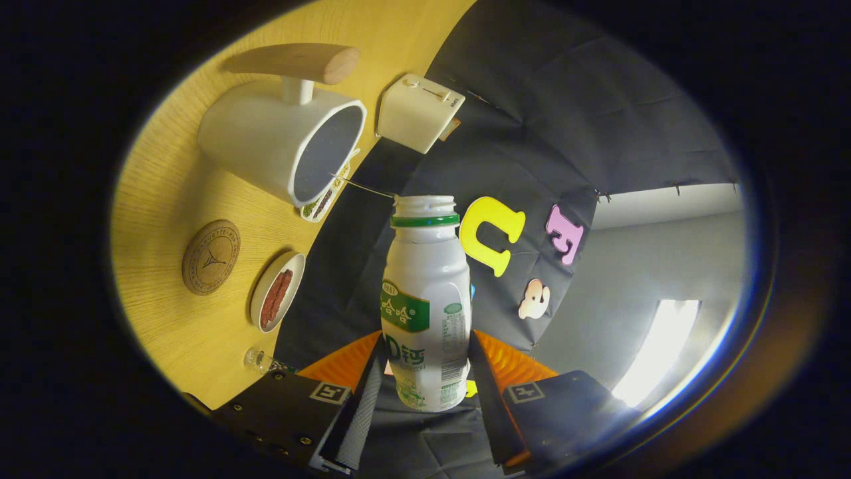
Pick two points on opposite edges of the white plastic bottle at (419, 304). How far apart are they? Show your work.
Physical size ~ 4.8 cm
Endpoints: (381, 304), (471, 304)
Size in pixels = 471 - 381 = 90 px
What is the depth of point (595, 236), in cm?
193.7
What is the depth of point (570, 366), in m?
1.30
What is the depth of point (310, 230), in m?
0.53
